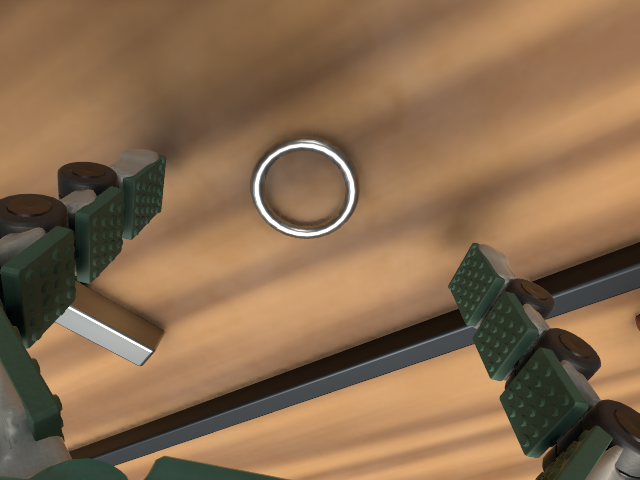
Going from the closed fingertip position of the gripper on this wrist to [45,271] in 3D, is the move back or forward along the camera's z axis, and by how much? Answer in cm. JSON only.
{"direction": "back", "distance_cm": 6.7}

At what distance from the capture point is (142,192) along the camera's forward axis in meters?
0.125

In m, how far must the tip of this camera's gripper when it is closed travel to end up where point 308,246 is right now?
0.033

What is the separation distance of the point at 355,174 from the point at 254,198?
0.043 m

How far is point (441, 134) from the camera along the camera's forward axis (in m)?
0.153

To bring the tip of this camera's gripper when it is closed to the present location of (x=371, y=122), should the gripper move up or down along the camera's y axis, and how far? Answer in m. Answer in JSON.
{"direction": "up", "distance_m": 0.040}

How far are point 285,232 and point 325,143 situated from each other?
4.3 centimetres

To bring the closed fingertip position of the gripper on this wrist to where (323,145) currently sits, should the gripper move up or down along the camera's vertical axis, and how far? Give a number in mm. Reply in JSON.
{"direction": "up", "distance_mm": 31}

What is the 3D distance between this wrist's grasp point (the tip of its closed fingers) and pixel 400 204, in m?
0.041

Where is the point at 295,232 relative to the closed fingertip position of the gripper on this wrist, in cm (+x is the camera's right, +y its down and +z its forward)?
(-1.0, 0.2, 2.1)

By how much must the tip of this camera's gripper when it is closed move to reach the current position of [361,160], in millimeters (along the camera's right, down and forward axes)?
(17, -27, 10)

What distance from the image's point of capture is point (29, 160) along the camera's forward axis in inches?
6.47

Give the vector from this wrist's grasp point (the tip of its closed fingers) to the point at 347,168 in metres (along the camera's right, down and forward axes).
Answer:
(0.011, -0.023, 0.006)

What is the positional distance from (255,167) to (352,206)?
4.3 centimetres

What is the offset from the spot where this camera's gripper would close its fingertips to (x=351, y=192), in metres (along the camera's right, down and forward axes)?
(0.013, -0.014, 0.011)

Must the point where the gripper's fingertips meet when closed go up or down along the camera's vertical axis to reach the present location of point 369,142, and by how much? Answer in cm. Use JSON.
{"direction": "up", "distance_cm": 3.3}

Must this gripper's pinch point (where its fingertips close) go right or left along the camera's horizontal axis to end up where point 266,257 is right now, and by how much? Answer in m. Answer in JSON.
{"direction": "left", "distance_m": 0.025}

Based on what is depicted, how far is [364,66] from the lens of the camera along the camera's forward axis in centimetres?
14.2

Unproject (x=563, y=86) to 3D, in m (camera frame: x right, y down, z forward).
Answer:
(0.089, -0.056, 0.143)

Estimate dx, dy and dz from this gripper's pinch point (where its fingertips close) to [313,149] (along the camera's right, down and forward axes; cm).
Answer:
(-0.2, -3.0, 0.3)
